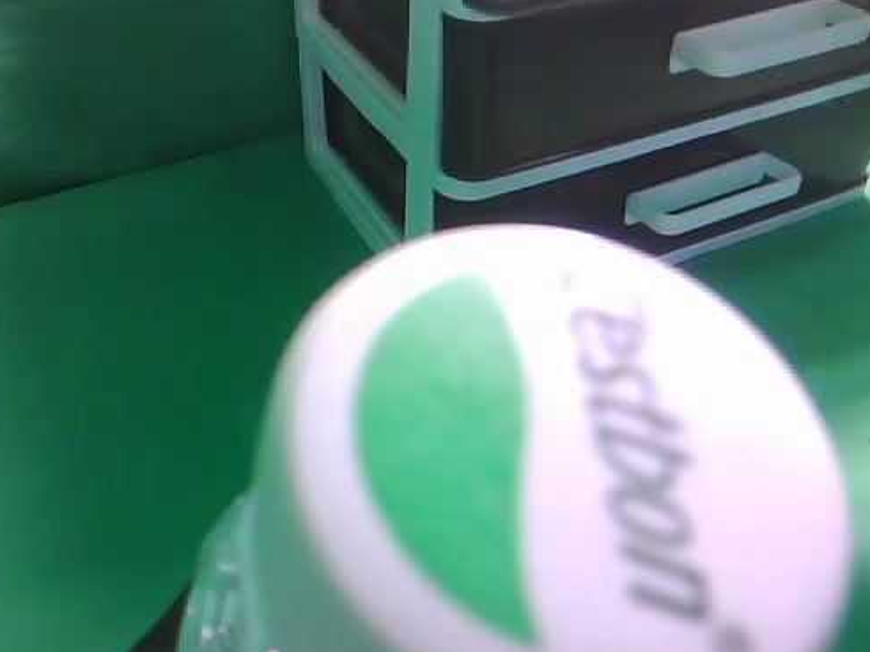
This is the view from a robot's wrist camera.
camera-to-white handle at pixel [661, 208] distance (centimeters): 49.3
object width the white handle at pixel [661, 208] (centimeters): 3.1
